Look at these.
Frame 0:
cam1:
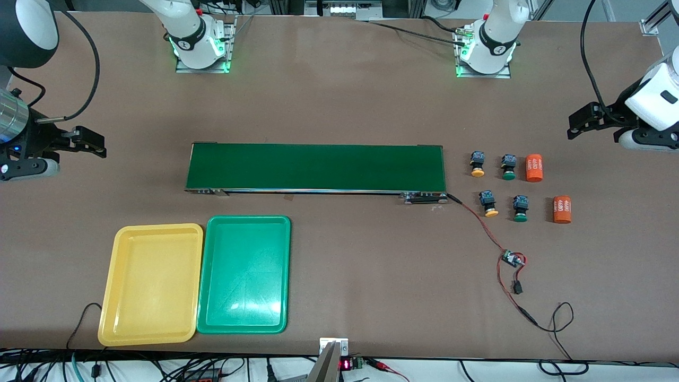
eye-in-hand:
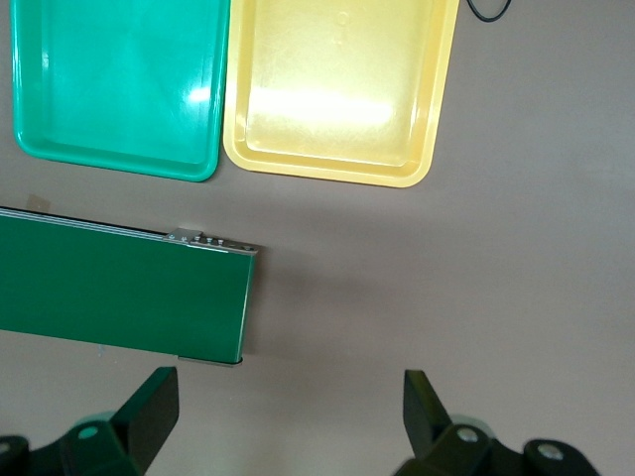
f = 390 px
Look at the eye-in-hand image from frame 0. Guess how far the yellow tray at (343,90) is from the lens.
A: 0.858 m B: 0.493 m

B

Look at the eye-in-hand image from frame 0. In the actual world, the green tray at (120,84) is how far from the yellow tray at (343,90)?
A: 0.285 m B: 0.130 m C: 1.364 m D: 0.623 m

A

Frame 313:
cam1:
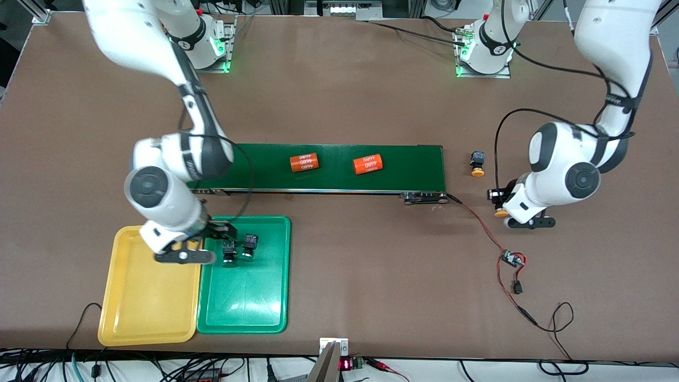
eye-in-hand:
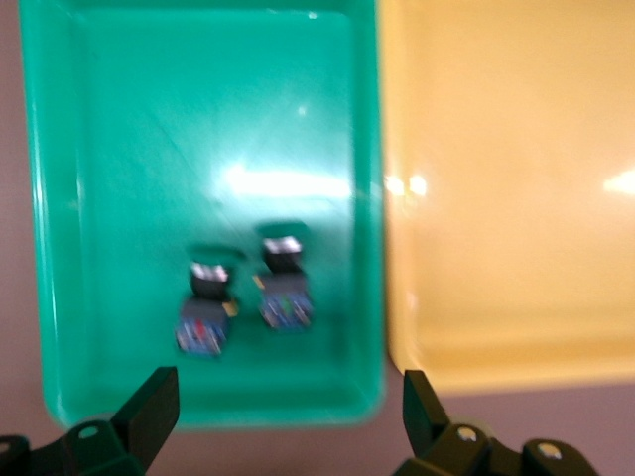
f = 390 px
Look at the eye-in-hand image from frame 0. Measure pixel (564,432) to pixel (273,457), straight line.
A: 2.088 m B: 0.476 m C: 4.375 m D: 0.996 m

B

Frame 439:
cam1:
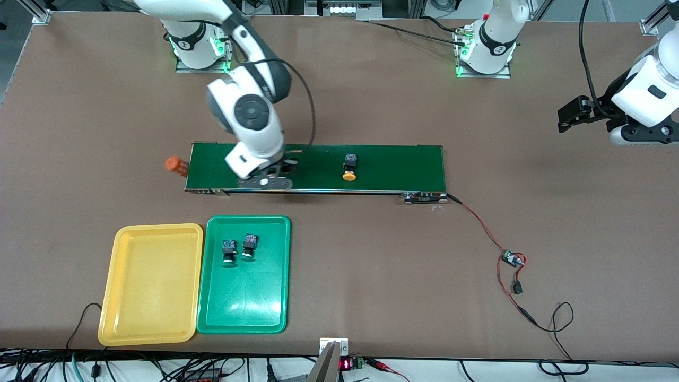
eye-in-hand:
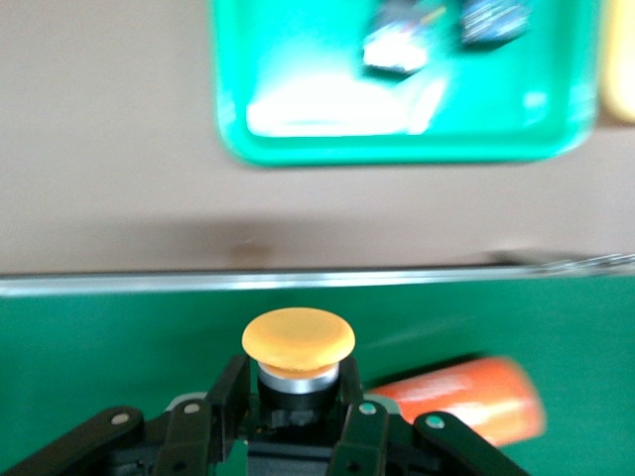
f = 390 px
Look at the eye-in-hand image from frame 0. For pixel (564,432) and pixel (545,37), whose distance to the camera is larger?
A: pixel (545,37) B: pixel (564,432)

B

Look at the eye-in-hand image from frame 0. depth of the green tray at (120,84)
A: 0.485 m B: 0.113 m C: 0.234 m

A

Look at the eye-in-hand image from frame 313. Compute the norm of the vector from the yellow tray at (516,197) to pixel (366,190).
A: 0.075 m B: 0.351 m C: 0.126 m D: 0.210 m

C

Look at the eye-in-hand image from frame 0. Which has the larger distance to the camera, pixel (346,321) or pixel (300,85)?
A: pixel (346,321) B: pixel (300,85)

A

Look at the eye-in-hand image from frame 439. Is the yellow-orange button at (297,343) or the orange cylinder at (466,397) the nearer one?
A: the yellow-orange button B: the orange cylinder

A

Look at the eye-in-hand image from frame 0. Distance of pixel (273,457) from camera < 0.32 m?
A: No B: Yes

A

